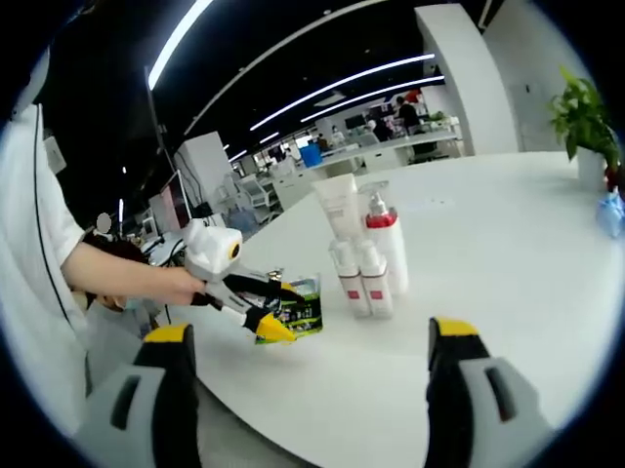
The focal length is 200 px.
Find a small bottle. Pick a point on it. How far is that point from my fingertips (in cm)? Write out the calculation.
Where the fingertips would meet: at (327, 315), depth ~ 12.8 cm
Small bottle: at (374, 272), depth ~ 21.4 cm
Forward = object depth - fingertip depth = 21.4 - 12.8 = 8.6 cm
Right of the fingertips ~ 5.8 cm
Down from the fingertips ~ -1.1 cm
Distance = sqrt(forward**2 + right**2 + down**2) = sqrt(8.6**2 + 5.8**2 + (-1.1)**2) = 10.4 cm
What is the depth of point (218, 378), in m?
0.23
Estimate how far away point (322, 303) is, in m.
0.32
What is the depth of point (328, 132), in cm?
499.6
